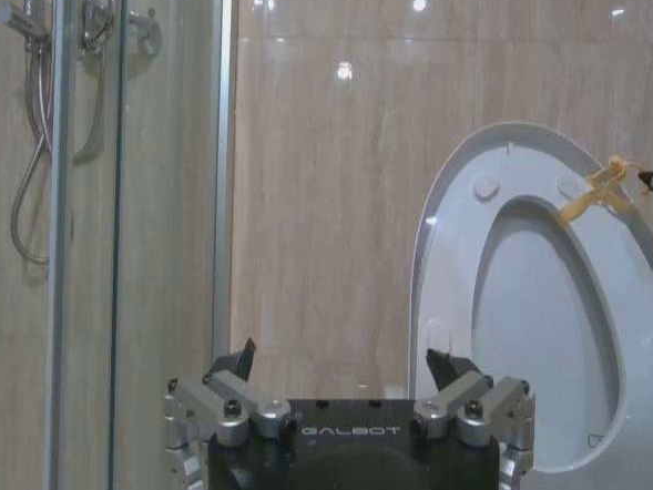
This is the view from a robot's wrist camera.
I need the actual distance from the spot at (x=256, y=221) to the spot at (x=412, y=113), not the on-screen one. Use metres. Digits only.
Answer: 0.425
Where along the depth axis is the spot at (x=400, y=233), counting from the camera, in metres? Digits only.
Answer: 0.846
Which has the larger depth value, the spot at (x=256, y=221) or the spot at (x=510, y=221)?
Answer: spot at (x=256, y=221)
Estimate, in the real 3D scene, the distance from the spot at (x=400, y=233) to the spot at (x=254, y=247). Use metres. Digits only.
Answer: 0.351
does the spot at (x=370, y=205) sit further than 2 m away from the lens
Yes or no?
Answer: no
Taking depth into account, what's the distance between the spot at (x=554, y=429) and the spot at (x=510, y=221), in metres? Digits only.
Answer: 0.254
